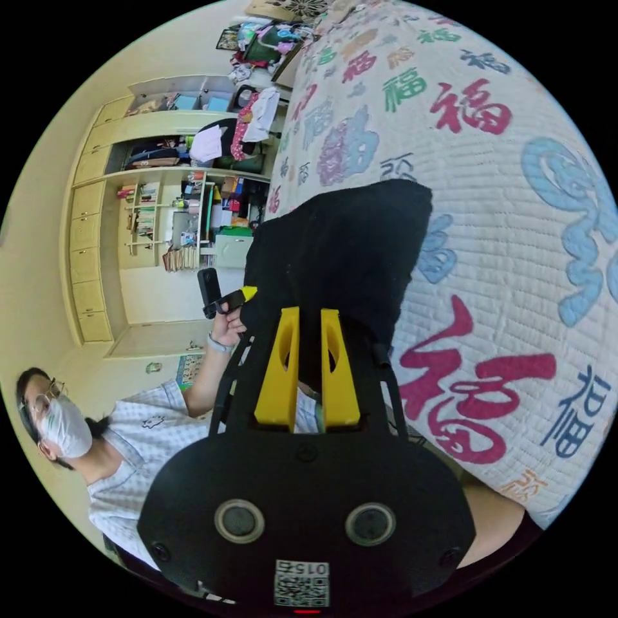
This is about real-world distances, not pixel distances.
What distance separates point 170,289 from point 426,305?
3340mm

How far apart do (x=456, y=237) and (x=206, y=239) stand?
2.665 m

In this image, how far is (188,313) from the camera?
2744 mm

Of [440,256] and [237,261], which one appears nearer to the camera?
[440,256]

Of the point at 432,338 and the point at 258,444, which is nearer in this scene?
the point at 258,444

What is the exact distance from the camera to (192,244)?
2102 mm

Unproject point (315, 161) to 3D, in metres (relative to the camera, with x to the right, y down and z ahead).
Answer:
(0.014, -0.417, 0.399)

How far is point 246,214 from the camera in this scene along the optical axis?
2.517 meters

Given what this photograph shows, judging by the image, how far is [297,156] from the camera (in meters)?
0.492

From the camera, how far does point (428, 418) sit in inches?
8.13

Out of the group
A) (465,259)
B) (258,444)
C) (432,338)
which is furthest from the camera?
(432,338)

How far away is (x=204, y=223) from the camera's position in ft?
6.625

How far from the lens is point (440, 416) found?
18.8 cm

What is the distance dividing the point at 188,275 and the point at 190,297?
0.376 m

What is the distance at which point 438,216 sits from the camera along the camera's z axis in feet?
0.568

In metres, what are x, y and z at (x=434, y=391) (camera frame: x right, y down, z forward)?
(0.170, 0.108, 0.199)

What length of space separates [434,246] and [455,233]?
3.2 cm

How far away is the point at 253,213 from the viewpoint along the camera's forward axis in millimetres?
2611

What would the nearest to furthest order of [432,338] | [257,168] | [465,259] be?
[465,259], [432,338], [257,168]

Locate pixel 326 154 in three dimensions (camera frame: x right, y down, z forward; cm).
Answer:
(3.9, -40.0, 35.5)

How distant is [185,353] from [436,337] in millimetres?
2642

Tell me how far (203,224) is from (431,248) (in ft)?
8.698

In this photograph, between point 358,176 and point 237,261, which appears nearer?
point 358,176
